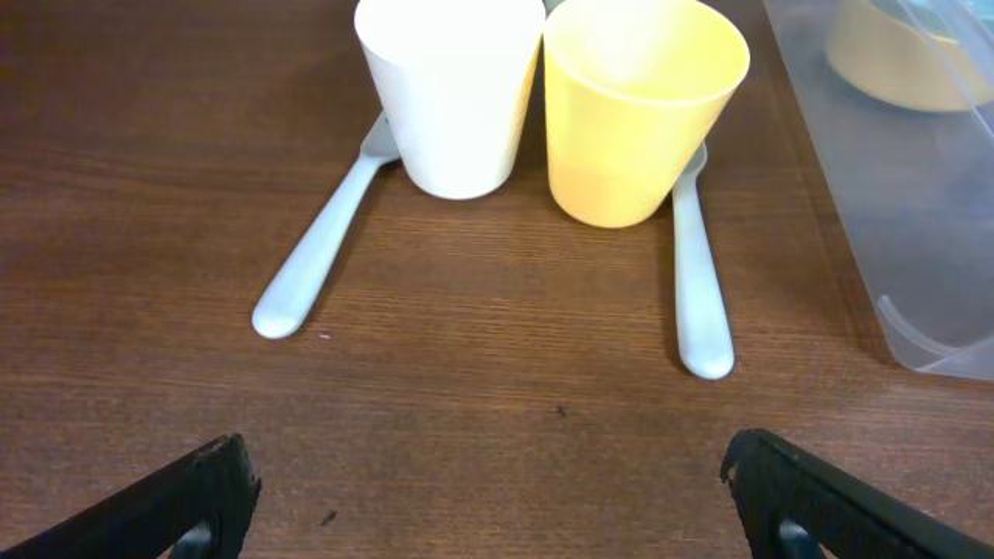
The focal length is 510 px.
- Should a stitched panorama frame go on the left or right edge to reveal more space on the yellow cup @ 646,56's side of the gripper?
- Right
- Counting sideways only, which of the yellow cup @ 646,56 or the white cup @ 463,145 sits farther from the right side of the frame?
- The white cup
